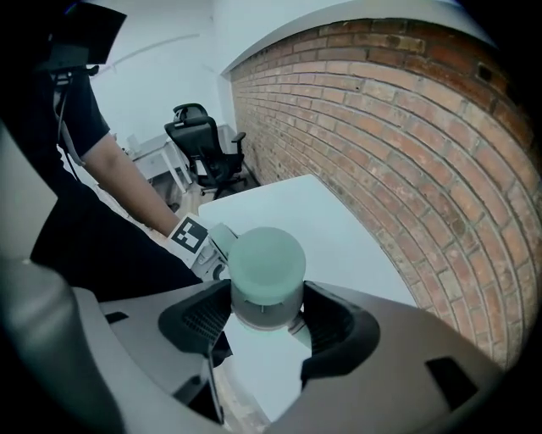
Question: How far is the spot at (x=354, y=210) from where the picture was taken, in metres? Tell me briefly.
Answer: Approximately 0.5 m.

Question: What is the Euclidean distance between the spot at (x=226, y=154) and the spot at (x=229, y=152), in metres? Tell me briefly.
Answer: 0.6 m

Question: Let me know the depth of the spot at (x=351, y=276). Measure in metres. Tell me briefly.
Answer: Approximately 0.4 m.

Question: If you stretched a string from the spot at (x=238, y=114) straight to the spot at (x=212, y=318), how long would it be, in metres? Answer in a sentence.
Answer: That's roughly 2.2 m.

